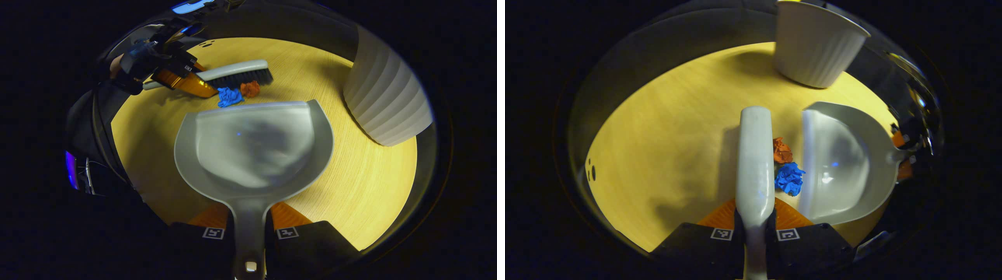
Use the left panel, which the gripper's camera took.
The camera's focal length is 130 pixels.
Need the closer of point (183, 169) and the broom at (237, 74) to the camera.

Point (183, 169)

Need the closer of point (244, 166) and the orange wad at (250, 88) to the camera.

Point (244, 166)

Need the closer of the blue wad at (228, 96) and the dustpan at (252, 150) to the camera.

The dustpan

